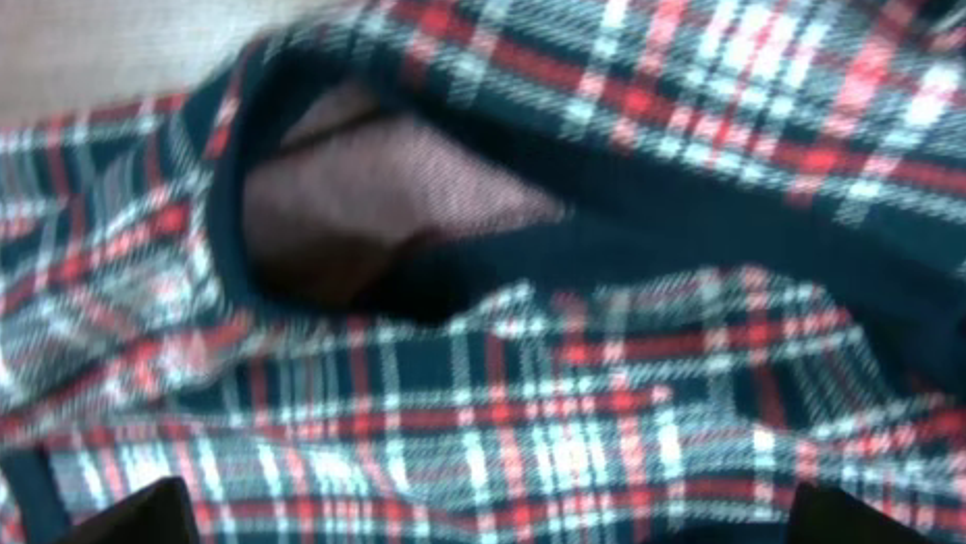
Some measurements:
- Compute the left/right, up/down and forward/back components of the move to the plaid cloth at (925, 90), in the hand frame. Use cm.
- Right by 8.2 cm; up by 4.8 cm; forward by 6.2 cm.
